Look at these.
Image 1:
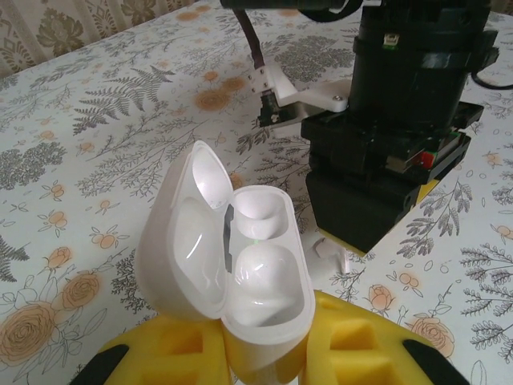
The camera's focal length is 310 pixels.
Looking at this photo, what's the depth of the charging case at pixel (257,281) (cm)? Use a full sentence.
The camera is separated from the charging case at pixel (257,281) by 7.8 centimetres.
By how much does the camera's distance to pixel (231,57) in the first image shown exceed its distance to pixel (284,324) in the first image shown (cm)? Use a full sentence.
From the camera, pixel (231,57) in the first image shown is more distant than pixel (284,324) in the first image shown by 39.0 centimetres.
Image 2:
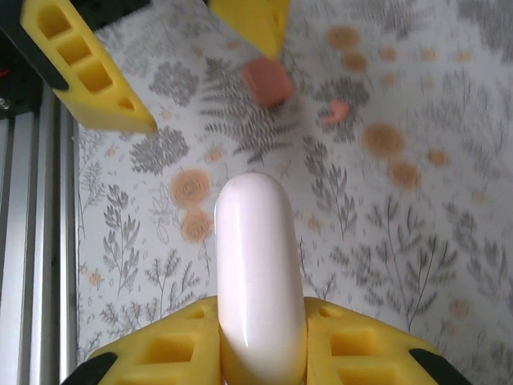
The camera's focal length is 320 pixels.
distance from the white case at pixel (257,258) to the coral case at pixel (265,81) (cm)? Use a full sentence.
The distance separating the white case at pixel (257,258) and the coral case at pixel (265,81) is roughly 29.3 centimetres.
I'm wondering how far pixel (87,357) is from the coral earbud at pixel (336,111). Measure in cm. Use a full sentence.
The direct distance between the coral earbud at pixel (336,111) and pixel (87,357) works out to 30.8 centimetres.
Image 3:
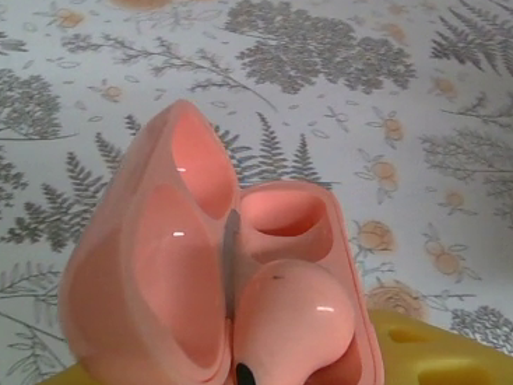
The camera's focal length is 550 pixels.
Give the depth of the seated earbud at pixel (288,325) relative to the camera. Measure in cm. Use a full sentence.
The camera sees the seated earbud at pixel (288,325) at a depth of 6.4 centimetres.
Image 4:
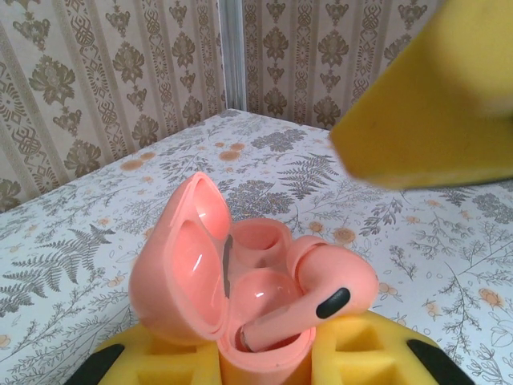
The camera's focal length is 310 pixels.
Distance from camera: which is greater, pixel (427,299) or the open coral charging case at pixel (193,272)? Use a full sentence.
Between pixel (427,299) and the open coral charging case at pixel (193,272), the greater distance from the camera belongs to pixel (427,299).
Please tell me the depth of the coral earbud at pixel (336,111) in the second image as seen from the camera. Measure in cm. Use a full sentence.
From the look of it, the coral earbud at pixel (336,111) in the second image is 32.4 centimetres from the camera.
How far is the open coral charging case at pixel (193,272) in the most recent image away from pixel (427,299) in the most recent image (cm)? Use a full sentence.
The distance separating the open coral charging case at pixel (193,272) in the most recent image and pixel (427,299) in the most recent image is roughly 32.7 centimetres.
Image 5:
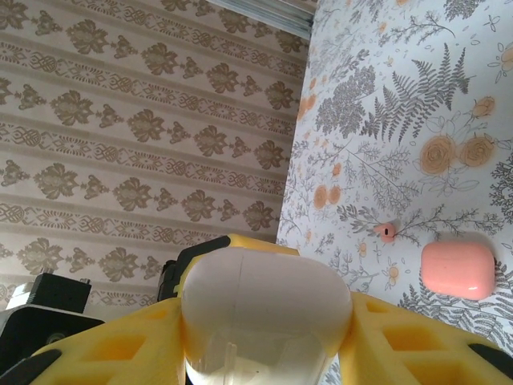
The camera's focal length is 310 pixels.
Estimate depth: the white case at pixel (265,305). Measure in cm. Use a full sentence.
The camera is separated from the white case at pixel (265,305) by 7.9 centimetres.
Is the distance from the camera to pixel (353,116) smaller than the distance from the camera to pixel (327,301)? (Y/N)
N
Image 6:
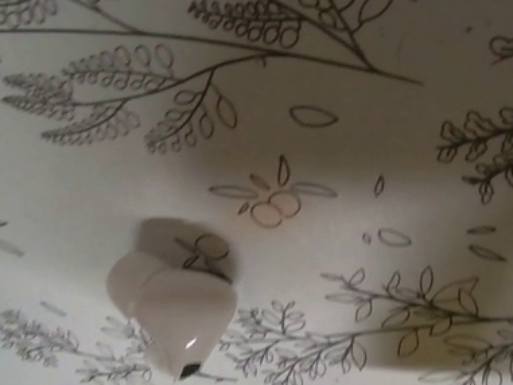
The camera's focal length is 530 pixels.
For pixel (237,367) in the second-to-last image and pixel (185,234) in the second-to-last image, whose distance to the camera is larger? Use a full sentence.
Of pixel (237,367) in the second-to-last image and pixel (185,234) in the second-to-last image, the one with the larger depth is pixel (185,234) in the second-to-last image.
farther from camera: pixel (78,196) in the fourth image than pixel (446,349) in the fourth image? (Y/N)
Y
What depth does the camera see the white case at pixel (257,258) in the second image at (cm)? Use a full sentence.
Looking through the camera, the white case at pixel (257,258) in the second image is about 7.5 centimetres away.
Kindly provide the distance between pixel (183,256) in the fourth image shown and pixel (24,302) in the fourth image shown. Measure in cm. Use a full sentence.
Pixel (24,302) in the fourth image shown lies at a distance from pixel (183,256) in the fourth image shown of about 36.1 centimetres.
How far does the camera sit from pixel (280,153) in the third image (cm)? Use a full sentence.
The depth of pixel (280,153) in the third image is 29.8 centimetres.
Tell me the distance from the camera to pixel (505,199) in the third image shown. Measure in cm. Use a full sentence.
Relative to the camera, pixel (505,199) in the third image shown sits at a depth of 30.8 centimetres.
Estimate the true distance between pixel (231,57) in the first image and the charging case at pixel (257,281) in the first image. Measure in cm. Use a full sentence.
Measured point to point, pixel (231,57) in the first image and the charging case at pixel (257,281) in the first image are 43.7 centimetres apart.
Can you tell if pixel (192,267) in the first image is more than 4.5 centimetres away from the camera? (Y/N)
Y
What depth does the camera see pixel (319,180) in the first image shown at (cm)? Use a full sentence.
The estimated depth of pixel (319,180) in the first image shown from the camera is 18.6 centimetres.
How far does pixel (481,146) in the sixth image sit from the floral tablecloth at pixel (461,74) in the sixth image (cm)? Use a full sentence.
A straight line from the floral tablecloth at pixel (461,74) in the sixth image to pixel (481,146) in the sixth image would be 1.1 centimetres long.
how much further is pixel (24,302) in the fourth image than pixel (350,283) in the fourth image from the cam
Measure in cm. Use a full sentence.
Along the optical axis, pixel (24,302) in the fourth image is offset behind pixel (350,283) in the fourth image by 25.6 centimetres.
